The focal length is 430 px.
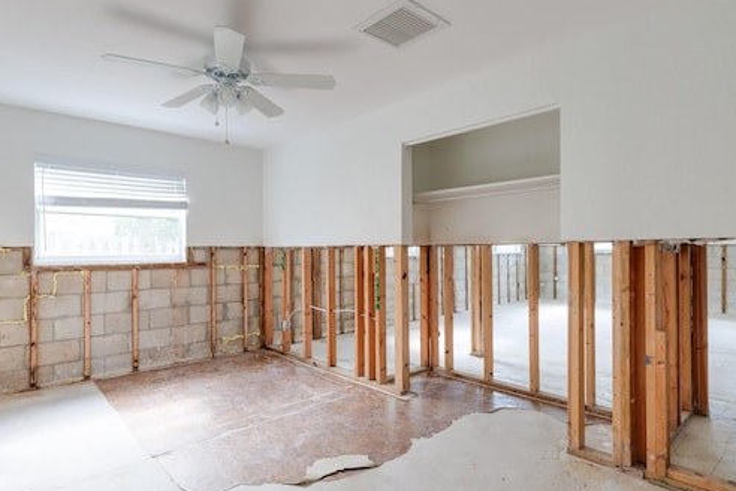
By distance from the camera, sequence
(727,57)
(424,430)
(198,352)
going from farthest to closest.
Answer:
(198,352)
(424,430)
(727,57)

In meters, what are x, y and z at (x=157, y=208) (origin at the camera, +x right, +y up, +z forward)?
(-2.51, 0.44, 4.89)

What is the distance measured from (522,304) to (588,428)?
27.0 ft

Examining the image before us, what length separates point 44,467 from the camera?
2617 millimetres

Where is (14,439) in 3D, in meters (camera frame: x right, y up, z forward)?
(-2.69, -1.47, 2.99)

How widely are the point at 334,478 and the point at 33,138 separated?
431cm

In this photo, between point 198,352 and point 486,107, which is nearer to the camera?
point 486,107

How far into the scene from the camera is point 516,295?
12.1m

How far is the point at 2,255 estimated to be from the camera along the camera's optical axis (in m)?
3.90

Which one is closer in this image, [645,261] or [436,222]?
[645,261]

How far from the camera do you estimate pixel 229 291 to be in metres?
5.55

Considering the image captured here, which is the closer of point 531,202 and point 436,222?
point 531,202

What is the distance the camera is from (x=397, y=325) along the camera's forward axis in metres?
4.23

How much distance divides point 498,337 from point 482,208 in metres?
3.23

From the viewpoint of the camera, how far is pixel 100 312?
14.7ft

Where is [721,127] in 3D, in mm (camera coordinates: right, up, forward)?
(1931, 643, 2533)

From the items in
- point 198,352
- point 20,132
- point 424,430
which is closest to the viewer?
point 424,430

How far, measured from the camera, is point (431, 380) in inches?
181

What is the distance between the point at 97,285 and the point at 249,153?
99.4 inches

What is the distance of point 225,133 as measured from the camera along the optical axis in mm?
5041

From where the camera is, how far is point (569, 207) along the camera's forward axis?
306 cm

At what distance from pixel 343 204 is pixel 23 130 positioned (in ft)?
10.9

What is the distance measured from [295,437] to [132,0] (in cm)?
306
